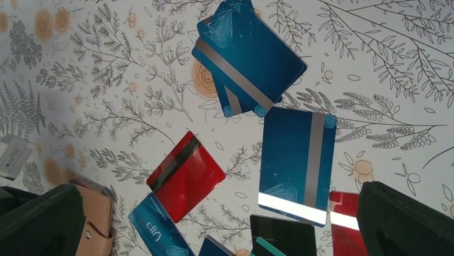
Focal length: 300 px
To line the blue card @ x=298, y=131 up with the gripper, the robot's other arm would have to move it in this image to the left.
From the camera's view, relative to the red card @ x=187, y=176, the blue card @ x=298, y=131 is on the right.
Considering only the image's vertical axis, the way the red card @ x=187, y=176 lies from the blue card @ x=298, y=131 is down.
